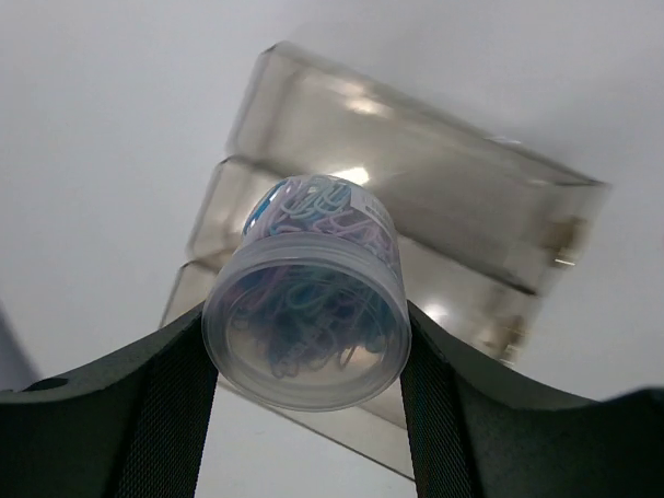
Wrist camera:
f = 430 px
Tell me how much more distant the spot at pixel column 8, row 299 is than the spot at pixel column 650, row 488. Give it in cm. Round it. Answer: 35 centimetres behind.
